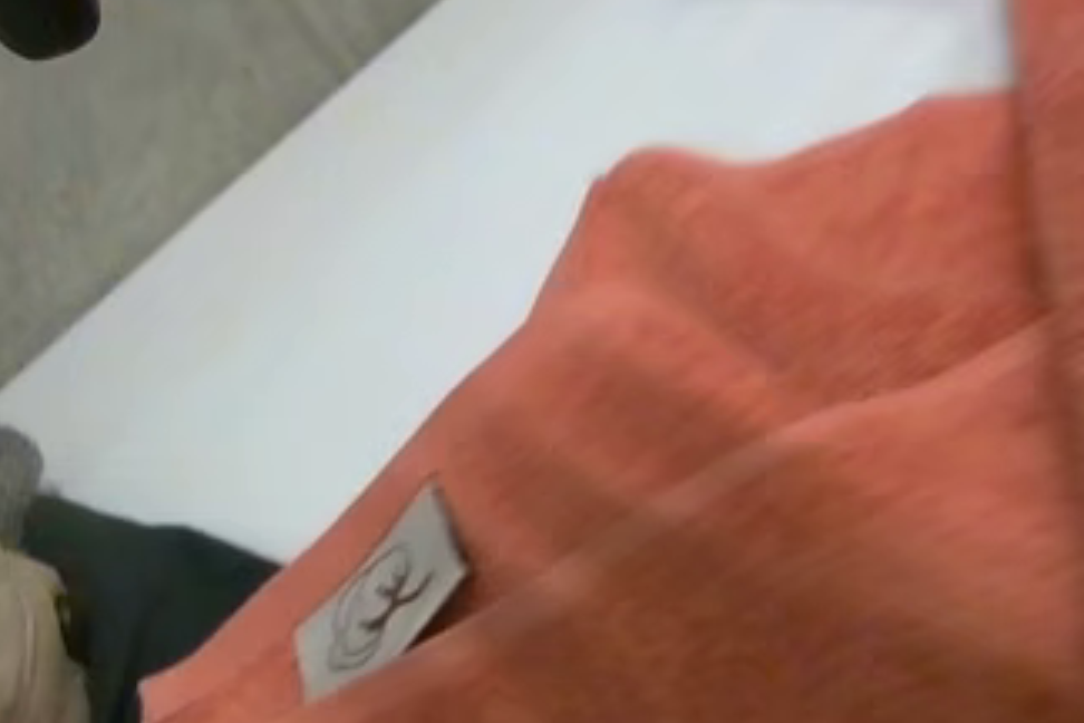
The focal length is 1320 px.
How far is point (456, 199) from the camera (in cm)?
47.9
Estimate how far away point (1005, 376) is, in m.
0.22
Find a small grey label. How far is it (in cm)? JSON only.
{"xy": [379, 597], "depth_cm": 28.3}
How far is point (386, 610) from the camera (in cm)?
27.8
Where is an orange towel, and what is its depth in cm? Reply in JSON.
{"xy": [888, 640], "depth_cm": 19.4}
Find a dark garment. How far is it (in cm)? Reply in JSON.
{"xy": [168, 584], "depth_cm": 36.1}
